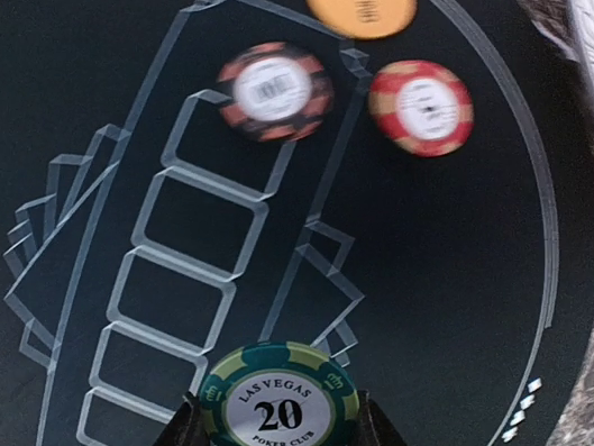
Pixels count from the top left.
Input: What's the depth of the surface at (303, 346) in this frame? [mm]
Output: 87 mm.
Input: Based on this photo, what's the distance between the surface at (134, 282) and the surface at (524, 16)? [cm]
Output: 24.8 cm.
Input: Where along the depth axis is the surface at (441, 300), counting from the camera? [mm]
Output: 170 mm.
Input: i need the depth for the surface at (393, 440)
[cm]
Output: 7.2 cm.
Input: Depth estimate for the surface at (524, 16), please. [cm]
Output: 17.4 cm.
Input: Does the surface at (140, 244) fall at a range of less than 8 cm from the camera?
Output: No.
